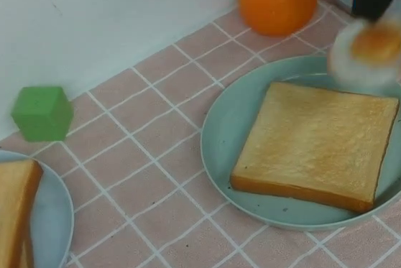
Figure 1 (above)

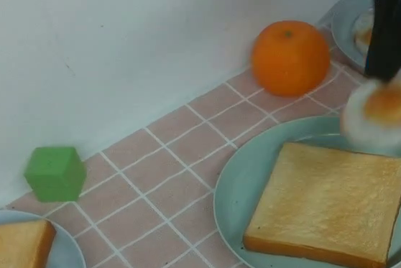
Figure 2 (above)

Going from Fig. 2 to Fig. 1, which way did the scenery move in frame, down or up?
up
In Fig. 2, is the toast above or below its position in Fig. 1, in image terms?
below
